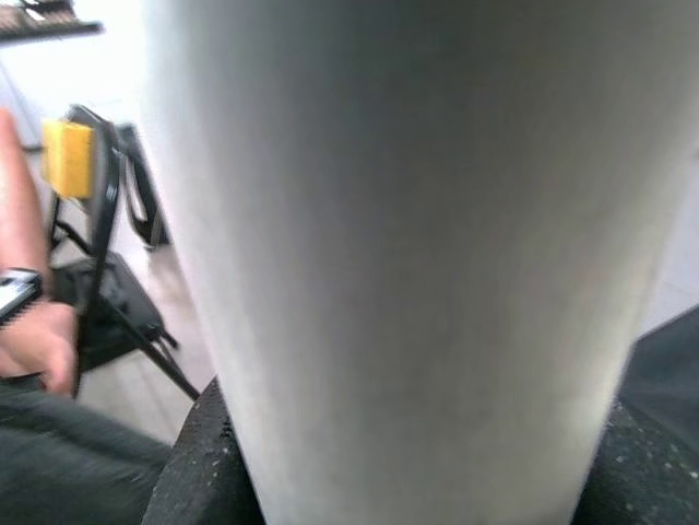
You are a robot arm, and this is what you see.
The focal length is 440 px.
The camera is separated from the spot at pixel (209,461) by 62 millimetres.
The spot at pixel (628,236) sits 49 millimetres from the camera.
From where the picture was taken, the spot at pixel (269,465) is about 62 millimetres away.
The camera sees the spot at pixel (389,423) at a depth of 56 millimetres.
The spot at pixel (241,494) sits 62 millimetres from the camera.
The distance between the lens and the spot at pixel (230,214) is 50 millimetres.
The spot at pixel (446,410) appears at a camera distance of 55 millimetres.
